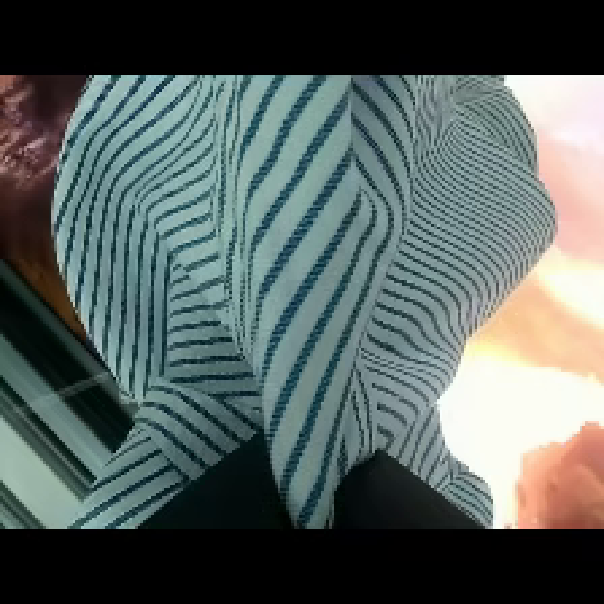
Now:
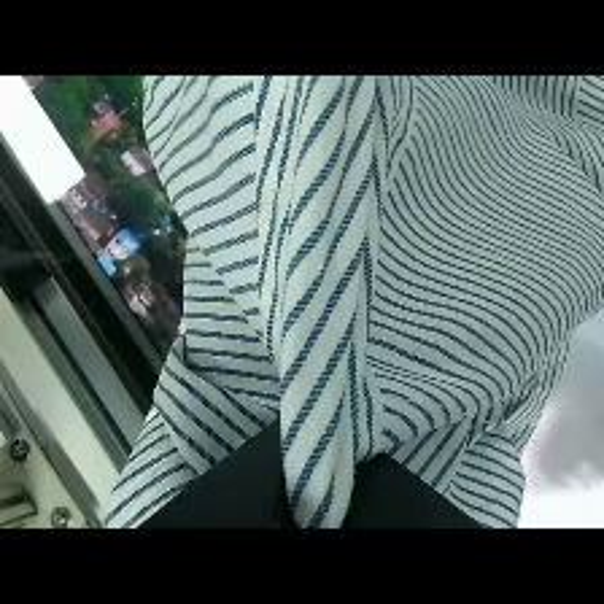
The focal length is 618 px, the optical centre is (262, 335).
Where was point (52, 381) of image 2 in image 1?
out of view
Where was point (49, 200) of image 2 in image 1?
out of view
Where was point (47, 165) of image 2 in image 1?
out of view
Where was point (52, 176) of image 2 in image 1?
out of view
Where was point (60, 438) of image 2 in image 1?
out of view
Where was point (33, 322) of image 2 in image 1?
out of view
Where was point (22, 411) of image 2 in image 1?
out of view
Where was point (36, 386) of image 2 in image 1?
out of view
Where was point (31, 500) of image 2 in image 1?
out of view
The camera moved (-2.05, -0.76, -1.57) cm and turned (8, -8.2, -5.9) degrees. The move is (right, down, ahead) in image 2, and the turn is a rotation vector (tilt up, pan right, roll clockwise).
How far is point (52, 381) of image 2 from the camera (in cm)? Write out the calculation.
Same point in image 1: out of view, so can't triangulate
Depth by eye ≈ 50.9 cm
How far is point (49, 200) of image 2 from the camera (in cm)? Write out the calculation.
Same point in image 1: out of view, so can't triangulate
Depth by eye ≈ 50.2 cm
